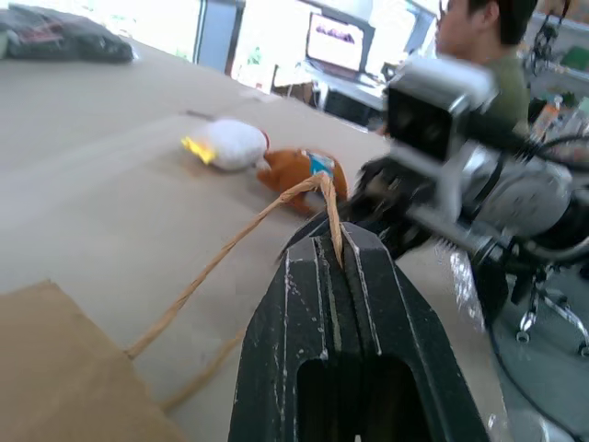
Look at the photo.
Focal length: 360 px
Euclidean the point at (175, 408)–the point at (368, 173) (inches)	5.9
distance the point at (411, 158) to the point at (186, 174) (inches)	9.6
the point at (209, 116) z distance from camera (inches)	20.2
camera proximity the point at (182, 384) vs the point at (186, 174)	point at (182, 384)
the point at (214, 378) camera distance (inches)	7.2
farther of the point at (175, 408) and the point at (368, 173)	point at (368, 173)
